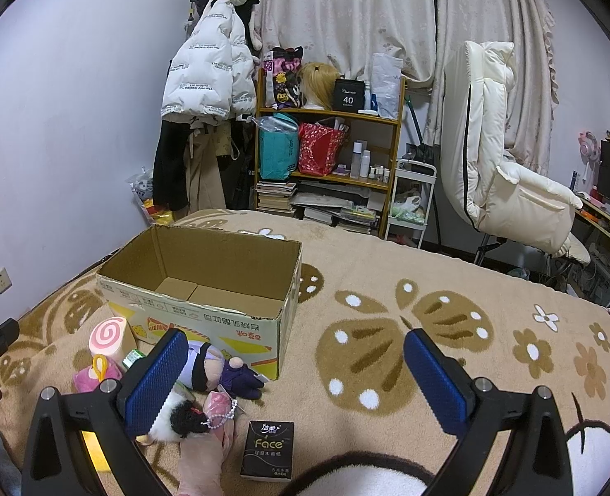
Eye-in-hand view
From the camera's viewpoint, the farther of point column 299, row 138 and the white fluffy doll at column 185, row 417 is point column 299, row 138.
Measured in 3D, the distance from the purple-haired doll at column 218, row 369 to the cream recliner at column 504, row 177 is 861 millimetres.
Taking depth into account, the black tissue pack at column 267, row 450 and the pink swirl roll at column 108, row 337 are 221 millimetres apart.
